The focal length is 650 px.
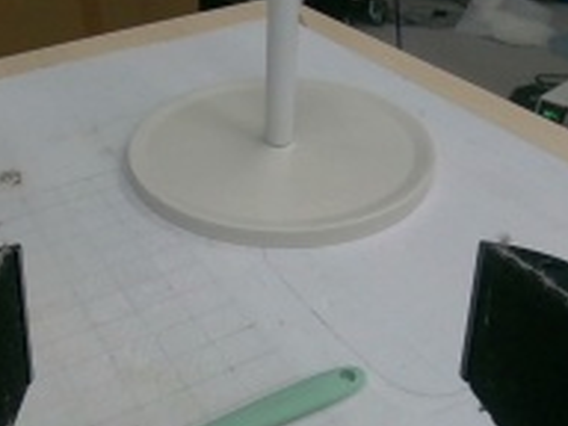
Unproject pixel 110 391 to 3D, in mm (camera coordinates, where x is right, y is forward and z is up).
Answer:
(-80, 284, -83)

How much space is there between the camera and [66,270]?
35.1 cm

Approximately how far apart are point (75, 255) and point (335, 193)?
0.162 meters

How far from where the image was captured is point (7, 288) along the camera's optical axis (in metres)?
0.089

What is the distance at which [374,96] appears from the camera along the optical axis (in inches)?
20.22

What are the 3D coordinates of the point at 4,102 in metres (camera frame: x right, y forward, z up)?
(-0.238, 0.524, 0.095)

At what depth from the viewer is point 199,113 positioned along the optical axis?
1.602 feet

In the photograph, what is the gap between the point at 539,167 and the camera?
0.461 meters

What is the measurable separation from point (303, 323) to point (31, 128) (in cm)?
29.1

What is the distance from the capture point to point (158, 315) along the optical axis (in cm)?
32.7

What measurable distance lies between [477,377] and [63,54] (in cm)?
59.1

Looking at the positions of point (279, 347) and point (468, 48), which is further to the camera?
point (468, 48)

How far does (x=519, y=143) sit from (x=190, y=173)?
0.234 m

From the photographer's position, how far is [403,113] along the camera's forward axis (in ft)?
1.609

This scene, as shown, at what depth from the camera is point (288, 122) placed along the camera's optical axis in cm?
44.2

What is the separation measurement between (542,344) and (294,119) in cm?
40.3

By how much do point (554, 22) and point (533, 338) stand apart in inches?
109.00

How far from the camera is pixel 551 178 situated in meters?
0.448

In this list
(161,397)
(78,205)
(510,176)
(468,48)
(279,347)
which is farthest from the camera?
(468,48)

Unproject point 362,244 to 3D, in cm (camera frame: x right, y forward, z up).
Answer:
(4.3, 38.3, -1.9)

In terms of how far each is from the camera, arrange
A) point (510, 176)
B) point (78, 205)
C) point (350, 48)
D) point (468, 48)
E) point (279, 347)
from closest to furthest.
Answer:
1. point (279, 347)
2. point (78, 205)
3. point (510, 176)
4. point (350, 48)
5. point (468, 48)

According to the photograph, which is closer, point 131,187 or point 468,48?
point 131,187

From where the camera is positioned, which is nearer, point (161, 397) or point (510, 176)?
point (161, 397)
